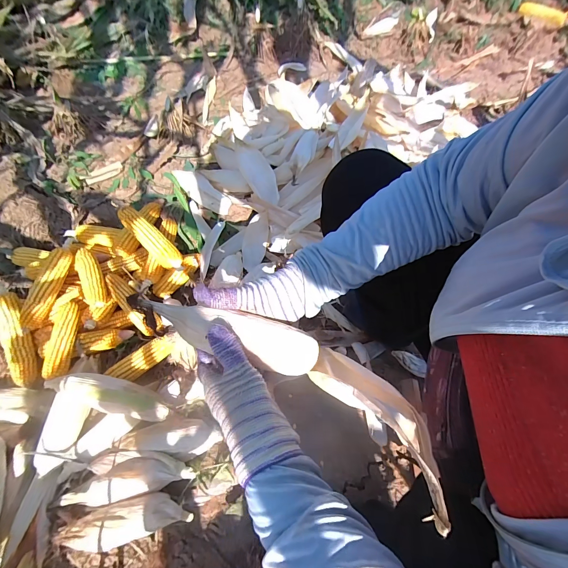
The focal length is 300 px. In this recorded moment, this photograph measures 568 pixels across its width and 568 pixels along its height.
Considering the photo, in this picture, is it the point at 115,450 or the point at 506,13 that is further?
the point at 506,13

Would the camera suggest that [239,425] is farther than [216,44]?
No

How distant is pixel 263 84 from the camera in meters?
1.096

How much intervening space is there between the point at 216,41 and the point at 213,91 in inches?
13.79

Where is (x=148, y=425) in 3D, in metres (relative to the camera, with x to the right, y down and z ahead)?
(-0.279, 0.292, 0.613)

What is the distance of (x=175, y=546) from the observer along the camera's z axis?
21.33 inches

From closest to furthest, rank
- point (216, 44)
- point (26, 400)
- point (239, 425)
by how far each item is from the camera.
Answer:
point (239, 425) < point (26, 400) < point (216, 44)

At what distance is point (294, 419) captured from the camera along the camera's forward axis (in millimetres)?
629

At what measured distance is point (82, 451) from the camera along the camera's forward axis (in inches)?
22.59

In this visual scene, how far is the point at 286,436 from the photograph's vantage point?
253mm

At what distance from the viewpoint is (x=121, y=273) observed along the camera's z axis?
2.370 ft

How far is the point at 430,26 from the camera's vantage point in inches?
45.25

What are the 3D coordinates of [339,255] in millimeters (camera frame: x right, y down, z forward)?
(62, -31, 327)

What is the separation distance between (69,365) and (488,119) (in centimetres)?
145.4

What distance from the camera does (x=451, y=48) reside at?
1.162 meters

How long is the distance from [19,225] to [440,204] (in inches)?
41.06

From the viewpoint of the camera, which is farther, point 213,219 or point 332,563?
point 213,219

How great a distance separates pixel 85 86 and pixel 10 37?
11.48 inches

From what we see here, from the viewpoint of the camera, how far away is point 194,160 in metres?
0.914

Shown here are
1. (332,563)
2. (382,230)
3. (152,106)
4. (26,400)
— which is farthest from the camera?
(152,106)

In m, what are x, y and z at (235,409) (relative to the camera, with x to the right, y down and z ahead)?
(-0.041, 0.107, 0.254)

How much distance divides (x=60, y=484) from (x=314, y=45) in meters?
1.526

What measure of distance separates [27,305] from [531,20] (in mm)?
1922
